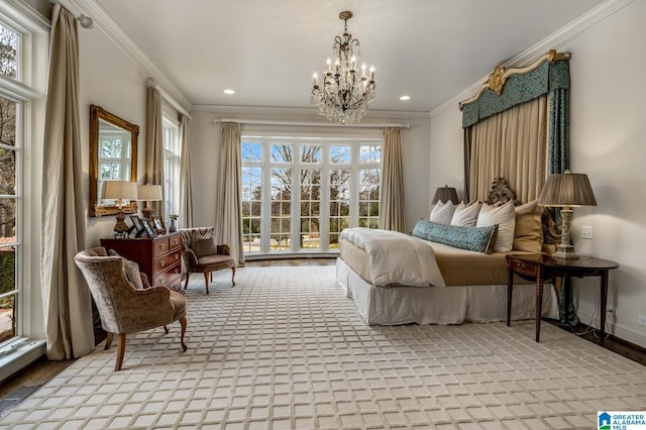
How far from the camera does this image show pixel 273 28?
340 centimetres

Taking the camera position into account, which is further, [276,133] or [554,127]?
[276,133]

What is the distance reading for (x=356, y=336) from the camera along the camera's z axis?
296 centimetres

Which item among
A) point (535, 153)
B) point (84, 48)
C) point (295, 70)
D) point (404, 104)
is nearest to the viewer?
point (84, 48)

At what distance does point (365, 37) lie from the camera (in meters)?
3.56

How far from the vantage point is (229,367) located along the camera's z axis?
7.74ft

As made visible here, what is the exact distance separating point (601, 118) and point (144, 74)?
5.06 metres

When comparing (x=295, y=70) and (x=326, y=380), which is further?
(x=295, y=70)

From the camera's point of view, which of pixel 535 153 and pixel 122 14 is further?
pixel 535 153

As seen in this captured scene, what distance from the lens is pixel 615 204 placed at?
294 centimetres

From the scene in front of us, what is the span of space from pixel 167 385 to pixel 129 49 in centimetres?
355

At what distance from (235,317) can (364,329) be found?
1319 mm

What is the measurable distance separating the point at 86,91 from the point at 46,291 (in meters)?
1.79

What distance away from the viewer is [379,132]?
21.5 feet

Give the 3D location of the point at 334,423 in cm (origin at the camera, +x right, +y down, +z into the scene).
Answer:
(6, 112, 177)

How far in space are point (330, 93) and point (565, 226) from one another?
256 cm

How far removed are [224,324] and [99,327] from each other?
3.79 feet

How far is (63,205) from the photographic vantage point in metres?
2.52

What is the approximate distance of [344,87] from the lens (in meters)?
3.28

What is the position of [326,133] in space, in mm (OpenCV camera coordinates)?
(69, -1590, 6469)

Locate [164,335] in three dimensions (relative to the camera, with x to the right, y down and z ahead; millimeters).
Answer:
(-1416, 1074, 2943)

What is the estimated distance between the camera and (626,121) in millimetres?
2842

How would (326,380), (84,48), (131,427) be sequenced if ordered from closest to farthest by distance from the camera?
(131,427)
(326,380)
(84,48)
